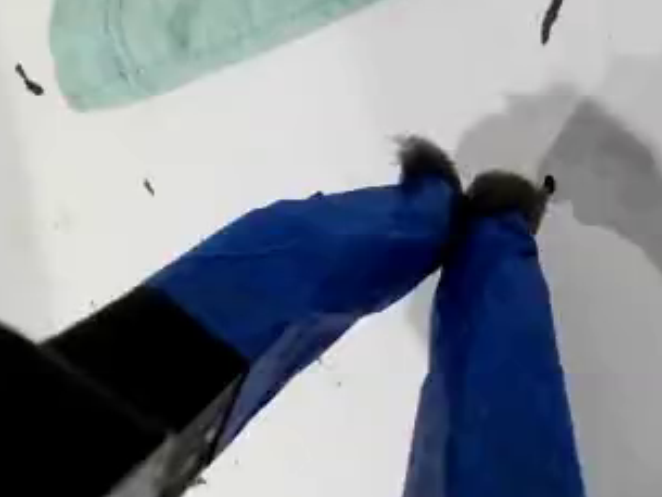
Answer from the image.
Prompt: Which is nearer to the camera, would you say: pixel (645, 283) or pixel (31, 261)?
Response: pixel (645, 283)

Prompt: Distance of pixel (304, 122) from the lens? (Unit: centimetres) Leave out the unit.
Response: 20.7

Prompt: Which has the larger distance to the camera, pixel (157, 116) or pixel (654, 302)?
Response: pixel (157, 116)

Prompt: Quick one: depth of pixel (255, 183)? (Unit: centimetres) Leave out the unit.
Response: 21.7

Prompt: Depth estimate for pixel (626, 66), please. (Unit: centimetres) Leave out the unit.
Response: 16.6

